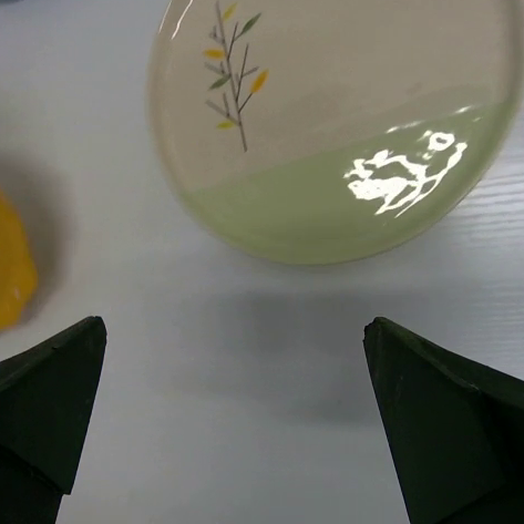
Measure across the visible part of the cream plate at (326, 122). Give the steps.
True size: about 20.2 cm
Opposite edges: (154, 127), (507, 127)
Size in the image = 507 - 154 = 353 px
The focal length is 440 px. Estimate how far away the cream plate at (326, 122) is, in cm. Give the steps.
Depth = focal length * true size / size in the image = 440 * 20.2 / 353 = 25.2 cm
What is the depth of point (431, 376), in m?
0.10
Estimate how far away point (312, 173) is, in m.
0.25
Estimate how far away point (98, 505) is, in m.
0.34
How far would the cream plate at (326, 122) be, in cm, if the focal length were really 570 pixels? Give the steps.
Depth = focal length * true size / size in the image = 570 * 20.2 / 353 = 32.6 cm
